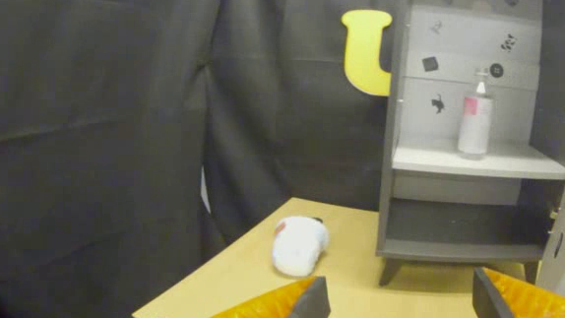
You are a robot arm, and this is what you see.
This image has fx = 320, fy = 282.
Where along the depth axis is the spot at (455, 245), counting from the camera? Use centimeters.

About 56.9 cm

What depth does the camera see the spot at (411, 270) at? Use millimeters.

About 703 mm

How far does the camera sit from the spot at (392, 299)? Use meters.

About 0.610 m

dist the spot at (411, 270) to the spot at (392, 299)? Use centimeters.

About 13.3 cm

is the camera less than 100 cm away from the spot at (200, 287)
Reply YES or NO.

YES

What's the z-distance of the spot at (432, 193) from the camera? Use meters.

About 0.783 m

